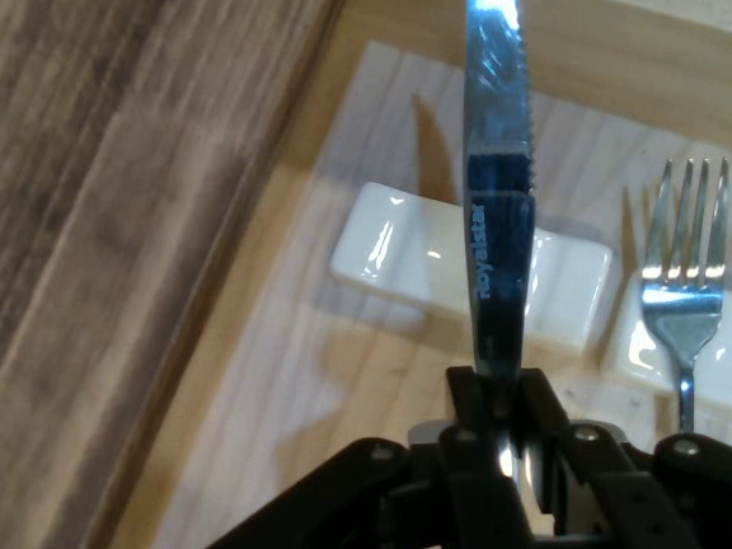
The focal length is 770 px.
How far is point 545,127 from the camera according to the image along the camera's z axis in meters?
0.322

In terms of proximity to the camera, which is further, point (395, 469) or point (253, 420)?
point (253, 420)

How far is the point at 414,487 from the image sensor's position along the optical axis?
131mm

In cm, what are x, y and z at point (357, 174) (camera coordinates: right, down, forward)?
(-0.4, -4.4, 33.7)

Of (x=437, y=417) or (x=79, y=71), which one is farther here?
(x=437, y=417)

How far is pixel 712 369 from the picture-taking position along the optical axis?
0.903ft

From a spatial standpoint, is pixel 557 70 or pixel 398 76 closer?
pixel 557 70

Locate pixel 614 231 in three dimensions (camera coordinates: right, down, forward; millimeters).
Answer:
(99, -17, 309)

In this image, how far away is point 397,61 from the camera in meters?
0.340

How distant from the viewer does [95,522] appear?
0.728 ft

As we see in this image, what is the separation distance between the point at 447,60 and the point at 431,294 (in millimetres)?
104

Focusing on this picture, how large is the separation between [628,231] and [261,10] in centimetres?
16.7

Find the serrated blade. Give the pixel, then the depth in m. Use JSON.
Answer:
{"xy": [498, 164], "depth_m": 0.149}

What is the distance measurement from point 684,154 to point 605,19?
3.34 inches

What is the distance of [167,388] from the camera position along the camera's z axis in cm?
23.0

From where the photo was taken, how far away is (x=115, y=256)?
0.233 metres

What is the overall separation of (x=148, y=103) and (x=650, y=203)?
19.5cm

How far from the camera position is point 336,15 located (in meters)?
0.244
